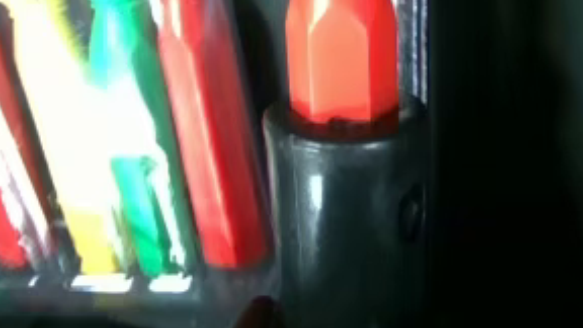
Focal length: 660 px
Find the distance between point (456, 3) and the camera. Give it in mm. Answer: 97 mm
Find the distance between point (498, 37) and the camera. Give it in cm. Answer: 9.8 cm
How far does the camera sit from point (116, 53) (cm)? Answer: 10.4 cm
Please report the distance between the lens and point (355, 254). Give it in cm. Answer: 7.5 cm
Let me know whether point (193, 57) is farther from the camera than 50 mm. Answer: Yes
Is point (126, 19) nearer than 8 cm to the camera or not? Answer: No
